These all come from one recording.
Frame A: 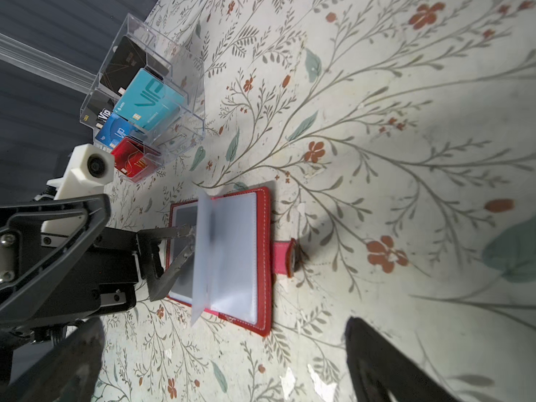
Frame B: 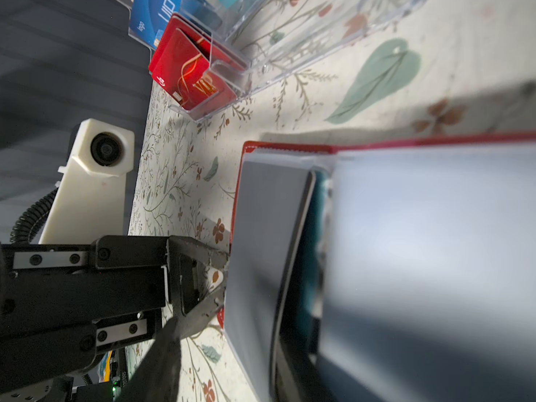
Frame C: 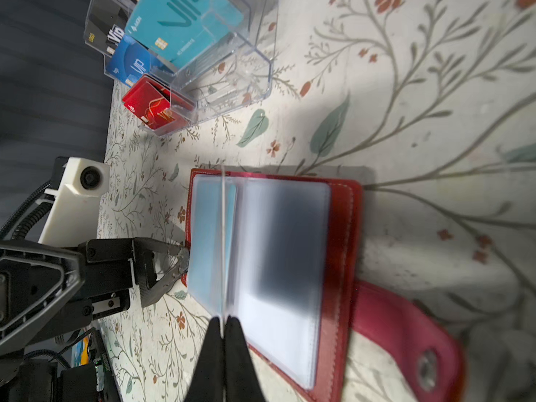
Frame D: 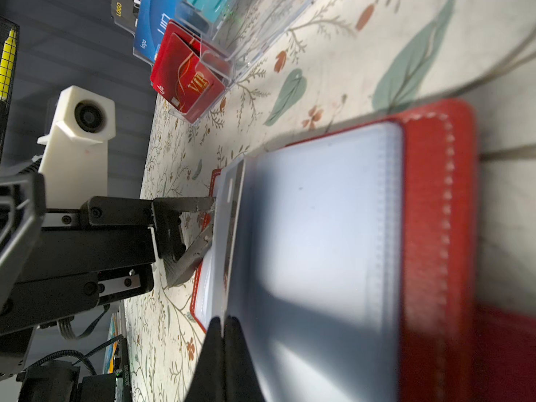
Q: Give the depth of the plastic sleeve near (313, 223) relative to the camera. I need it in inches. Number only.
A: 3.7
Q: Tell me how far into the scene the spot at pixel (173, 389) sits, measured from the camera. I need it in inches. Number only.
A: 8.0
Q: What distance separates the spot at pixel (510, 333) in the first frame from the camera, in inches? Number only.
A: 4.6
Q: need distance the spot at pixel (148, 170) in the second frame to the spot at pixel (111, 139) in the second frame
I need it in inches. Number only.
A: 11.7
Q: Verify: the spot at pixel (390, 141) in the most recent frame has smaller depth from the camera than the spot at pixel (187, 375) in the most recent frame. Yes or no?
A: yes
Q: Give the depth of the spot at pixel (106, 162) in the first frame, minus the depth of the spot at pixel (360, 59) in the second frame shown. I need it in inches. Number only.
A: 4.6
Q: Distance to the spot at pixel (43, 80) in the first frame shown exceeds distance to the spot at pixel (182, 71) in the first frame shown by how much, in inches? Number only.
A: 10.4
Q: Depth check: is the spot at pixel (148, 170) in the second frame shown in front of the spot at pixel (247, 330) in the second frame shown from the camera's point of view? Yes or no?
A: no
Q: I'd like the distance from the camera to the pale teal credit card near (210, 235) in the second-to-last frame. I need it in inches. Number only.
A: 7.4
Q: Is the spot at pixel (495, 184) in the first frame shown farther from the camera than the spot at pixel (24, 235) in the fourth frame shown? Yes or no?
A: yes
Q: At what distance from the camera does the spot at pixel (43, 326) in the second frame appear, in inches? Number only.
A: 4.5
